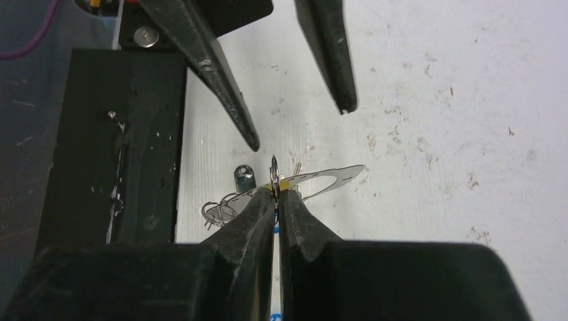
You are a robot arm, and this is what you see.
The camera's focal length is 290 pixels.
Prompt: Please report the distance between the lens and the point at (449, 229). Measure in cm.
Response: 33.7 cm

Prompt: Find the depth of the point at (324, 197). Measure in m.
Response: 0.334 m

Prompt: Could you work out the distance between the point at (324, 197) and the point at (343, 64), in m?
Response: 0.225 m

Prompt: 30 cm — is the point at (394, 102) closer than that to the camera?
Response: Nope

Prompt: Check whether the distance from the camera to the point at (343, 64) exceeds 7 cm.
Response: Yep

